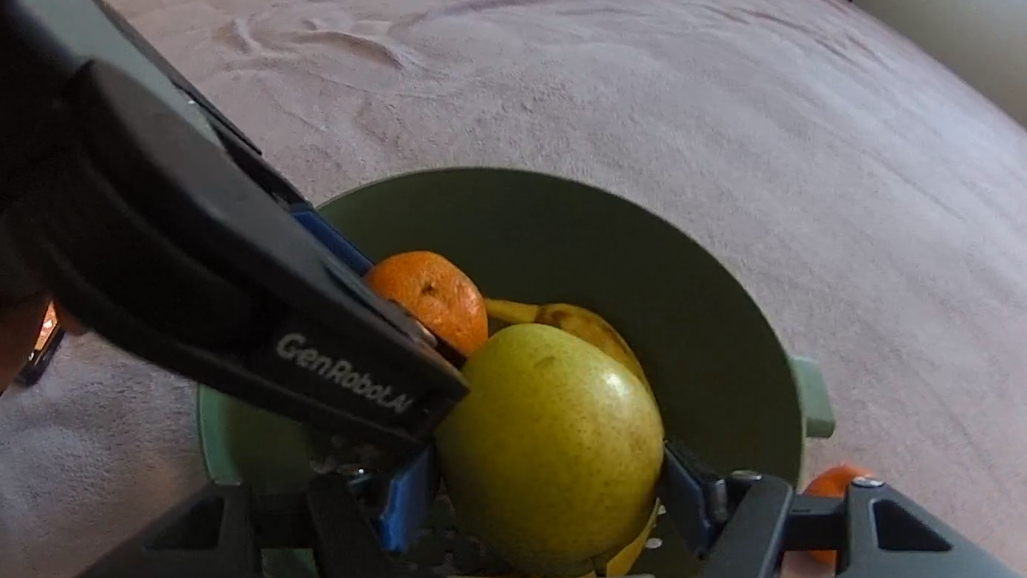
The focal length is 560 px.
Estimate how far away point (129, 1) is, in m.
0.49
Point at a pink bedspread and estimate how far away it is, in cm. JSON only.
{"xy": [968, 298], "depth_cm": 38.6}
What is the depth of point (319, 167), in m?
0.32
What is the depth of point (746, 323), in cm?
20.4
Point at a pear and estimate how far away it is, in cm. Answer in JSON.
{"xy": [551, 445], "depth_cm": 11.5}
